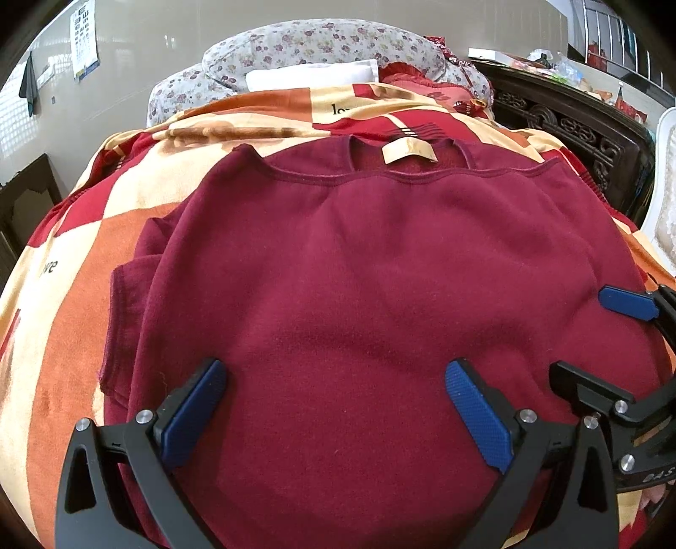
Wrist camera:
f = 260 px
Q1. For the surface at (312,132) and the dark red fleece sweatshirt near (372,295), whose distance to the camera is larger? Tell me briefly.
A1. The surface at (312,132) is further away.

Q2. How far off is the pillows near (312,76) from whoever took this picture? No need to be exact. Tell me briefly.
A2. About 58 cm.

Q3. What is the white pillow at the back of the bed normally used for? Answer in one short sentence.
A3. It is normally used to support a person's head while they rest or sleep.

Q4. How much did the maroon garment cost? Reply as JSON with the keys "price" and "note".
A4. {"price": null, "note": "The photo doesn't show what the garment cost, so I can't tell."}

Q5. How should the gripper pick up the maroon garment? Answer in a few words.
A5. Pinch a fold of fabric and lift gently.

